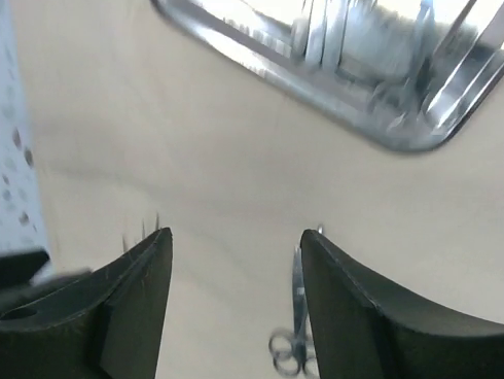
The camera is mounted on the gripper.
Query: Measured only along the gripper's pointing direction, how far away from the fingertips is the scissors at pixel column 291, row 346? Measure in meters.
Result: ~0.043 meters
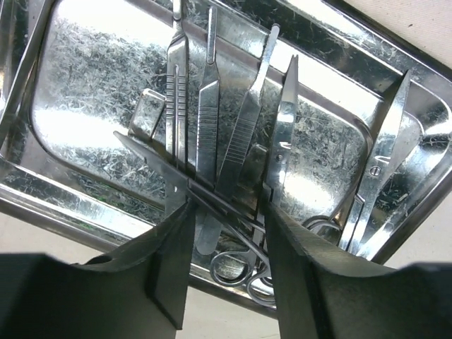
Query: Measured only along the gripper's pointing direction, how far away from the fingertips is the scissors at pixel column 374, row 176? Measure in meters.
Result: ~0.009 meters
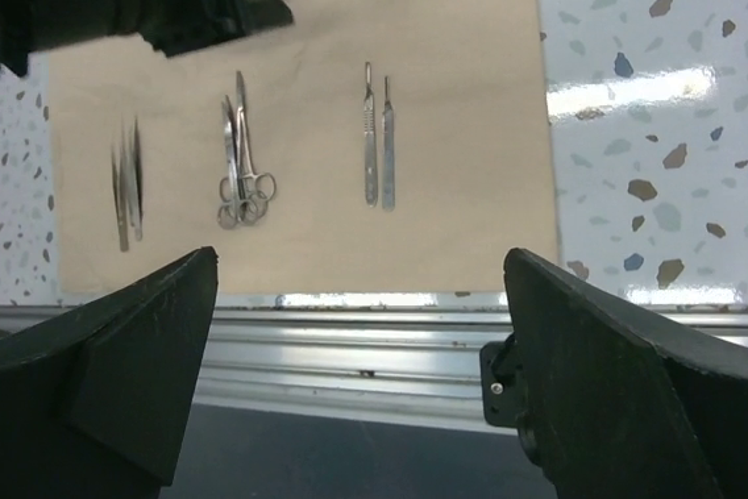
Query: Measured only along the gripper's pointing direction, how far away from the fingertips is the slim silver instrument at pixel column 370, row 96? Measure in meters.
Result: ~0.307 meters
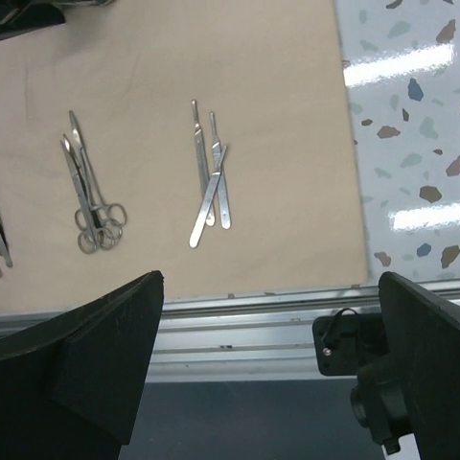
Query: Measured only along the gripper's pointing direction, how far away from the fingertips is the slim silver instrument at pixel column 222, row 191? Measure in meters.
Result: ~0.218 meters
